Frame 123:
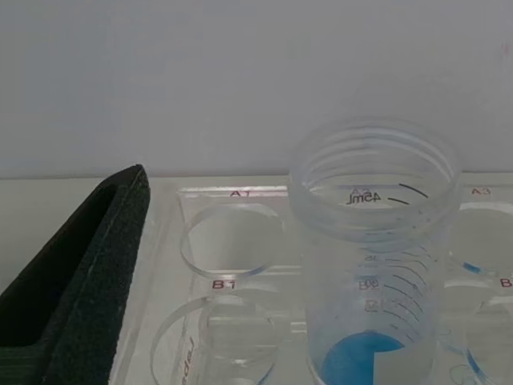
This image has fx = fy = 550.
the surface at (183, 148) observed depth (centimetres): 29.5
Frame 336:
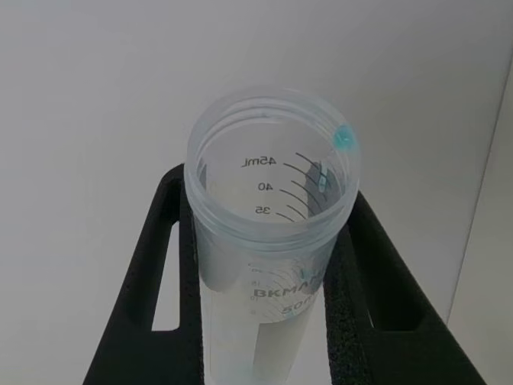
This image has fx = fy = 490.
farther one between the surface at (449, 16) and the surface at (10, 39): surface at (449, 16)
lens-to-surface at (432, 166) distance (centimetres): 35.9
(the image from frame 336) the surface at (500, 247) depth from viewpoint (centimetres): 36.8
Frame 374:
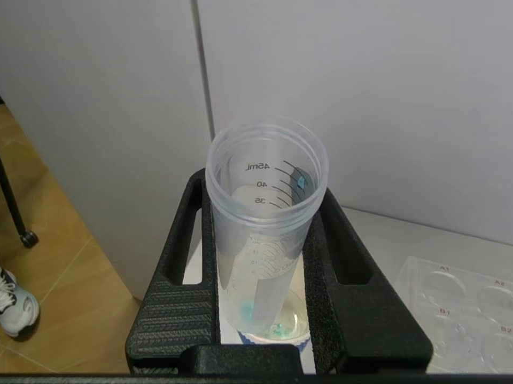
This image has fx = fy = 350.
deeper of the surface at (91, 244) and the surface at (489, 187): surface at (91, 244)
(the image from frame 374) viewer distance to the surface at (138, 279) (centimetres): 99.4
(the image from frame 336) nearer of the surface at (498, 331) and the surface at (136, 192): surface at (136, 192)
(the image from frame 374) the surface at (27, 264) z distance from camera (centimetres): 123.5
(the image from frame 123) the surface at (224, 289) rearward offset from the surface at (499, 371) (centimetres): 5.0
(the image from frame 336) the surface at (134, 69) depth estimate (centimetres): 27.4
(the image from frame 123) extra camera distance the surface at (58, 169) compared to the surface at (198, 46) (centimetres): 6.4
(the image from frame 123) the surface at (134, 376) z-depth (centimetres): 22.7
